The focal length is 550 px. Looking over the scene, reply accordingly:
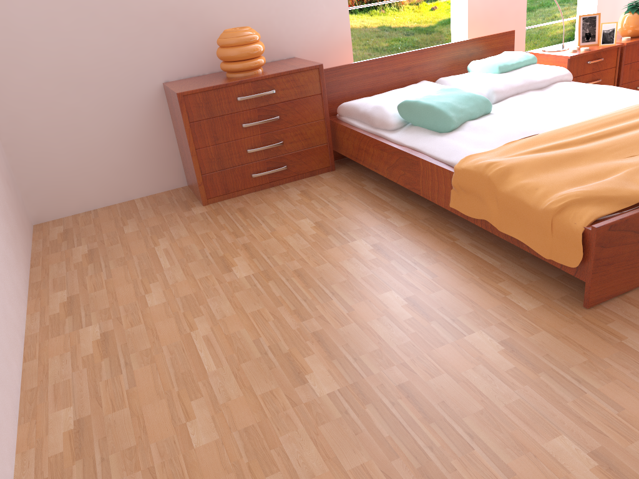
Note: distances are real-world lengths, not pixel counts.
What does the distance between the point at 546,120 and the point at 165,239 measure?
1927mm

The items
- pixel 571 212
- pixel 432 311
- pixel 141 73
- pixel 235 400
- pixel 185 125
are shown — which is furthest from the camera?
pixel 141 73

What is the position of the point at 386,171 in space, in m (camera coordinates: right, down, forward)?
(0.34, -0.35, 2.81)

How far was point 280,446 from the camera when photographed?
4.73 ft

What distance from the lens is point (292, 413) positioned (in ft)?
5.07

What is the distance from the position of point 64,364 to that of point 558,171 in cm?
188

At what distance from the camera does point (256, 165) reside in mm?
3093

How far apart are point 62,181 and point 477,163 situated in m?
2.25

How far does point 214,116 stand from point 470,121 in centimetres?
130

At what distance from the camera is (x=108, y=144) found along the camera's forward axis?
3.12 meters

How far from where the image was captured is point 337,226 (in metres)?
2.60

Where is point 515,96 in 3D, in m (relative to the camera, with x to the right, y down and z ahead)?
(1.09, -0.80, 3.09)

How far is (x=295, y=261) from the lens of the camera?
7.70 feet

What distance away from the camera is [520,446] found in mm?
1348

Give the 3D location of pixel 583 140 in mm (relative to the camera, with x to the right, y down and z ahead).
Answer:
(1070, -404, 2246)

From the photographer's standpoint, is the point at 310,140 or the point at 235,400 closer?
the point at 235,400

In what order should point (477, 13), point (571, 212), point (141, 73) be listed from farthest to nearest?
point (477, 13)
point (141, 73)
point (571, 212)

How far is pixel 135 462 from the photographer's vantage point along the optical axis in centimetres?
146

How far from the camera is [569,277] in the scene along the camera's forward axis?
78.0 inches

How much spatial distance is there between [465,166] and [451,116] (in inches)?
20.2

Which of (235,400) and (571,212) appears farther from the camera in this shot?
(571,212)

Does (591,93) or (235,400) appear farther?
(591,93)

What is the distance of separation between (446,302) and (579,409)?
0.59 meters
